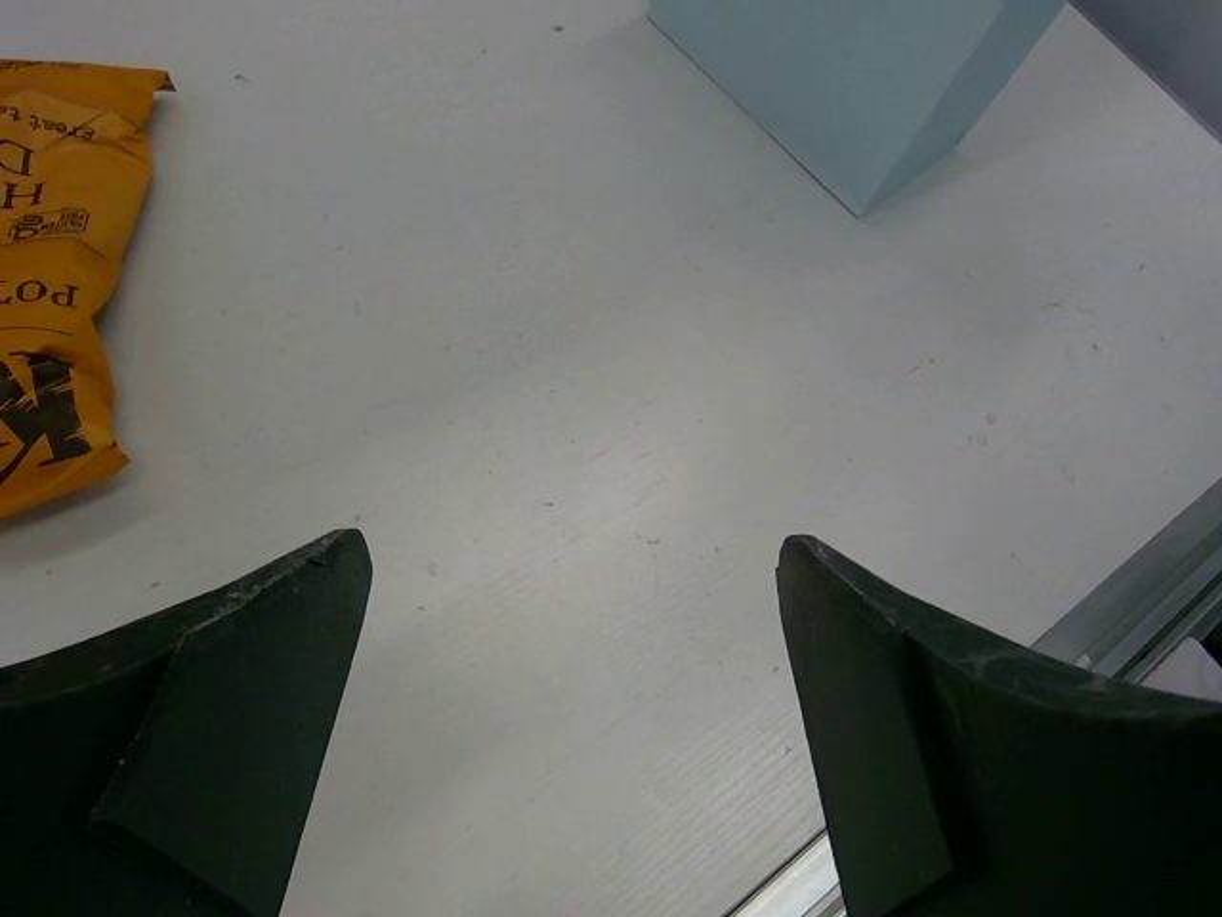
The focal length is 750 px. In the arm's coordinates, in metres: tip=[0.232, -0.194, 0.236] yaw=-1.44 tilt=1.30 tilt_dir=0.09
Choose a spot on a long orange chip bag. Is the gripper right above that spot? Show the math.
Long orange chip bag: pixel (73, 144)
Going straight down, the gripper lands at: (512, 688)
Gap right in the picture ≈ -0.241 m
Gap up in the picture ≈ 0.259 m
Picture right, in the arm's axes = (cos(yaw), sin(yaw)) = (cos(-1.44), sin(-1.44)) = (0.130, -0.991)
Picture up, in the arm's axes = (-sin(yaw), cos(yaw)) = (0.991, 0.130)
Move = gap right × picture right + gap up × picture up = -0.241 × (0.130, -0.991) + 0.259 × (0.991, 0.130) = (0.225, 0.273) m
Goal = tip + move = (0.232, -0.194) + (0.225, 0.273) = (0.457, 0.079) m
Distance to move = √(0.225² + 0.273²) = 0.354 m
Lined up (within 0.02 m)? 0.354 ≥ 0.02, so no
